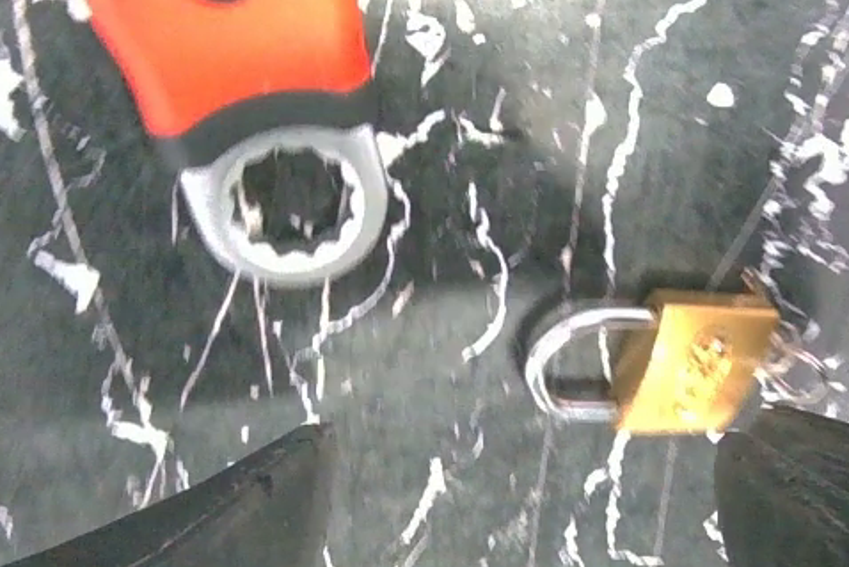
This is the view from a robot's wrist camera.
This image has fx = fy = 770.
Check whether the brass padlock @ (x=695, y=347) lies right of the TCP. yep
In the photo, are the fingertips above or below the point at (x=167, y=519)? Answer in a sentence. The fingertips appear above the point at (x=167, y=519) in the photo.
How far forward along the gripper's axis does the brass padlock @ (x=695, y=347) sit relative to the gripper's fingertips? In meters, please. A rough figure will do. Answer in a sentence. Along where the gripper points, the separation between its tips and the brass padlock @ (x=695, y=347) is 0.03m.
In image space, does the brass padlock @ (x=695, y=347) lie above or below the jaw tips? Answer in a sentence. The brass padlock @ (x=695, y=347) appears above the jaw tips in the photo.
